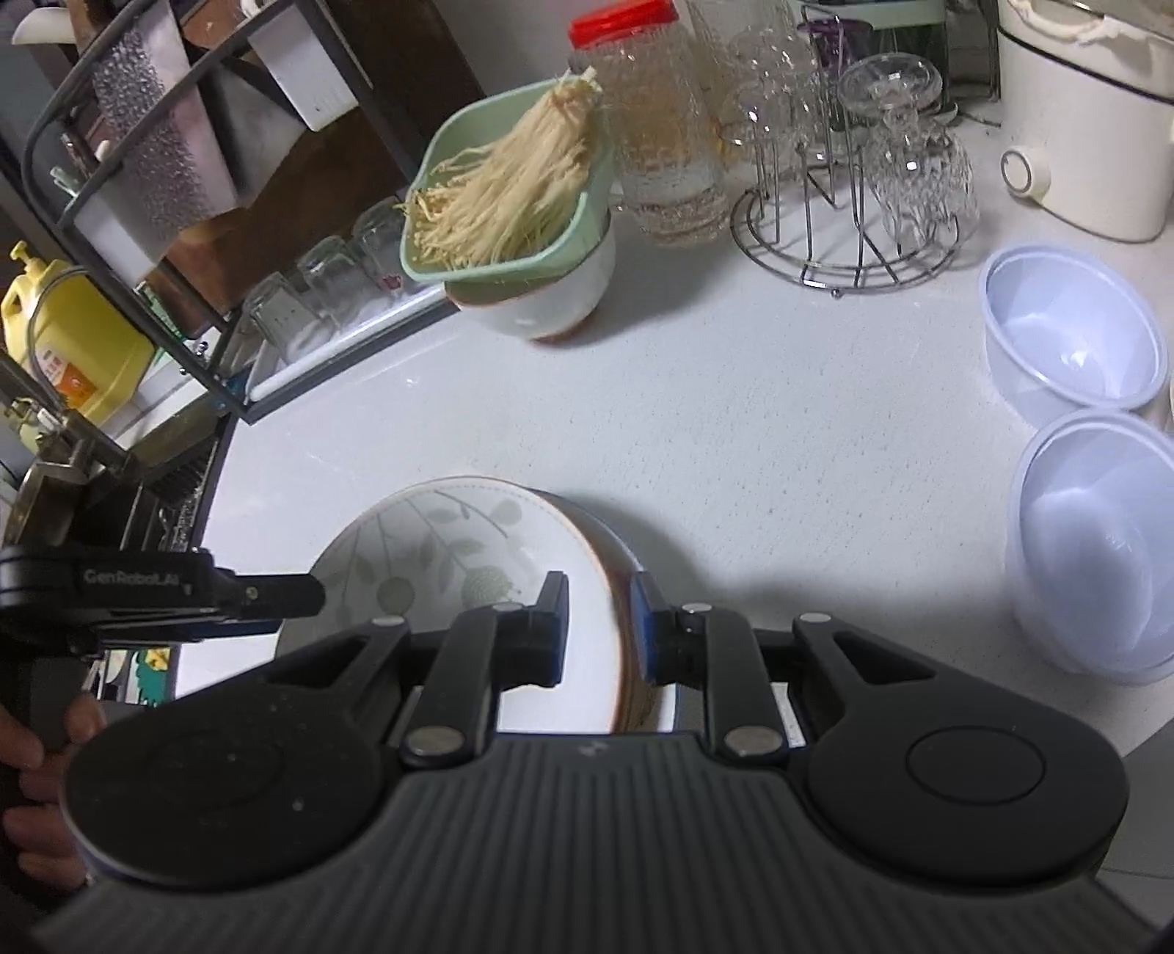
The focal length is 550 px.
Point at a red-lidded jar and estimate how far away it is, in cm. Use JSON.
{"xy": [662, 130], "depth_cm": 32.0}
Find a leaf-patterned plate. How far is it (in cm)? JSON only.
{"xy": [442, 548], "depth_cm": 26.2}
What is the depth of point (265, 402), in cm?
45.8
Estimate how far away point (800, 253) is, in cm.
33.6
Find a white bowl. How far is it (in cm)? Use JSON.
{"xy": [519, 310], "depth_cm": 30.6}
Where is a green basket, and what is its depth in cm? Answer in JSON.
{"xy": [486, 120], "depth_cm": 31.4}
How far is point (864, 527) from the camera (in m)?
0.225
